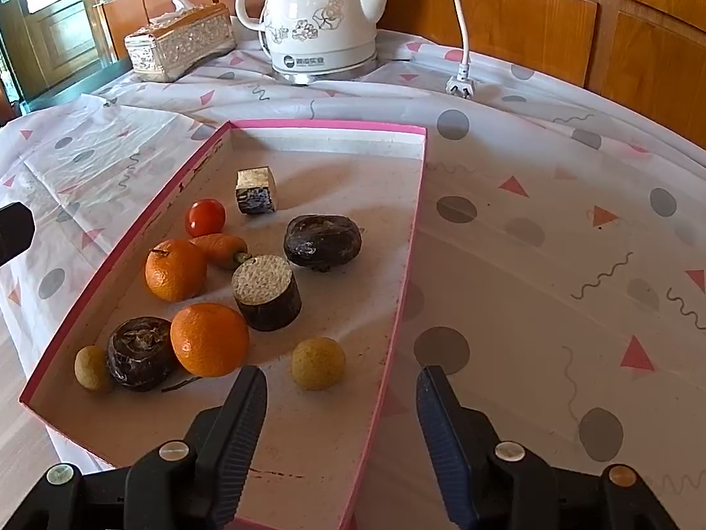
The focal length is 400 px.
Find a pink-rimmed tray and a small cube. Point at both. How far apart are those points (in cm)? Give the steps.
Pink-rimmed tray: pixel (361, 171), depth ≈ 32.1 cm
Small cube: pixel (257, 192), depth ≈ 27.1 cm
Difference across the image ≈ 8.0 cm
Depth difference = 32.1 - 27.1 = 5.0 cm
Straight-line distance = sqrt(difference across the image^2 + depth difference^2) = sqrt(8.0^2 + 5.0^2) = 9.4 cm
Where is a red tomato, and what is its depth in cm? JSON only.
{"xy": [207, 215], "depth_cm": 26.7}
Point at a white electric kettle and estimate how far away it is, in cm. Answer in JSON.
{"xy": [322, 13], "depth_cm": 41.2}
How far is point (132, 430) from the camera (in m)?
0.181
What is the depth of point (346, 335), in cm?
21.7
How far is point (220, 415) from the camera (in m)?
0.087
